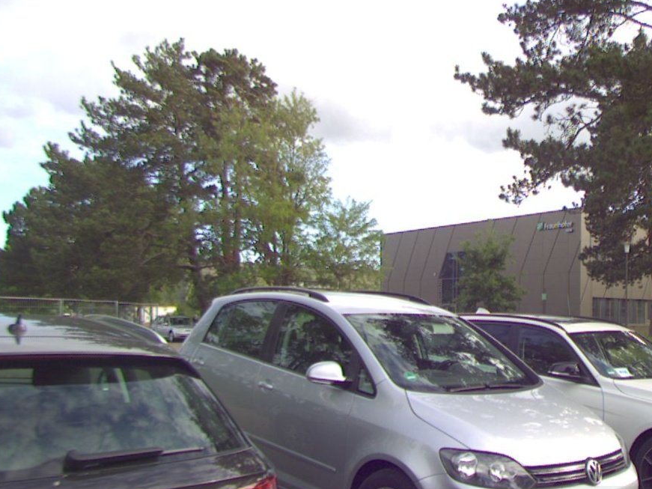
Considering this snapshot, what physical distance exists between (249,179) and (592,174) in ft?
92.1

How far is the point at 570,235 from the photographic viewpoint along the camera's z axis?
57.3m

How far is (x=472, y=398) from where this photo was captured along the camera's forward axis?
4273mm

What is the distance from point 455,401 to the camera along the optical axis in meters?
4.17

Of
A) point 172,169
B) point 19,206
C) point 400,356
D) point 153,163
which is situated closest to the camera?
point 400,356

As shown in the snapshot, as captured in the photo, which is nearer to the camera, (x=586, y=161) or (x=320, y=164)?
(x=586, y=161)

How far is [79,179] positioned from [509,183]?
107ft

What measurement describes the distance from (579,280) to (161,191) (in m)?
31.5

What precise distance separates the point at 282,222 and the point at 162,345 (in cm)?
3980

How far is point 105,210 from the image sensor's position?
50092 millimetres

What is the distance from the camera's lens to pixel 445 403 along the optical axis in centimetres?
412

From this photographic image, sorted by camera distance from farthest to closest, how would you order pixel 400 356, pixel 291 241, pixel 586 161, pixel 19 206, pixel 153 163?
pixel 19 206 > pixel 153 163 > pixel 291 241 > pixel 586 161 > pixel 400 356

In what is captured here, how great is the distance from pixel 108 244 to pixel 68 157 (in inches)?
225

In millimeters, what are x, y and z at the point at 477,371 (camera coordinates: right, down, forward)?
(1067, 857, 5114)

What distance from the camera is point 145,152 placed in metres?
47.6

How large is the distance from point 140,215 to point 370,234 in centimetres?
1300

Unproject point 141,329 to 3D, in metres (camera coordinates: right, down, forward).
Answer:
(-0.76, 0.36, 3.31)

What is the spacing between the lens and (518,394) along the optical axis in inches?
175

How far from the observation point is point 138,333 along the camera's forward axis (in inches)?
121

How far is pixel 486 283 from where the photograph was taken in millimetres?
45832

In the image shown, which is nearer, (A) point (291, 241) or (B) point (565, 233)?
(A) point (291, 241)

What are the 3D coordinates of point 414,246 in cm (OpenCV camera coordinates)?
(895, 19, 7474)

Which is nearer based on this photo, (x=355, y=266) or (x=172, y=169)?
(x=355, y=266)
